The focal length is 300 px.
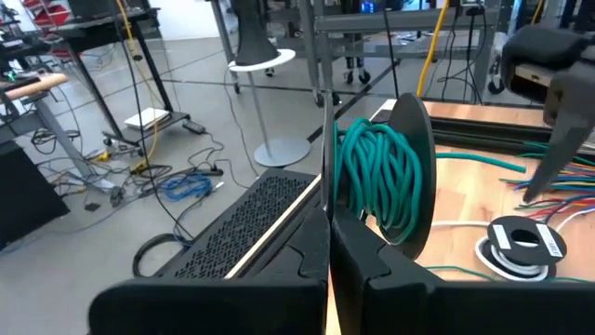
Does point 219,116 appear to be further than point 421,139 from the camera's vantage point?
Yes

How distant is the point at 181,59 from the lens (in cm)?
470.3

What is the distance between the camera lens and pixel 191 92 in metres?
3.574

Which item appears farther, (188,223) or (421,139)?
(188,223)

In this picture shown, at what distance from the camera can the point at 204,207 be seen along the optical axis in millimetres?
1733

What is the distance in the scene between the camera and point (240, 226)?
712mm

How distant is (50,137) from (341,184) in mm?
2645

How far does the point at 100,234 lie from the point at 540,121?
6.509 ft

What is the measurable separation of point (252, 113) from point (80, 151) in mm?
1396

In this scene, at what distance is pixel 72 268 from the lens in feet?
4.922

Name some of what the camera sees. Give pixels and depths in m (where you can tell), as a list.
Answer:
- coil [377,177]: 0.112 m
- white cord [459,223]
- black round disc [415,140]: 0.113 m

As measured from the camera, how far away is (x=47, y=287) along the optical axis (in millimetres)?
1422

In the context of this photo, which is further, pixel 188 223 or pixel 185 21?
pixel 185 21

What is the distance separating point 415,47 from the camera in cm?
215.5

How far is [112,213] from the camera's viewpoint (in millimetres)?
1826

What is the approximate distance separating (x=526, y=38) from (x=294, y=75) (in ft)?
11.094

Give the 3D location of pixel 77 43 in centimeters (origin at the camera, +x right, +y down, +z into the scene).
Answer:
(-150.8, -86.2, 202.0)

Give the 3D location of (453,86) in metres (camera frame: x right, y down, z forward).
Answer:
(1.177, -0.648, 2.298)
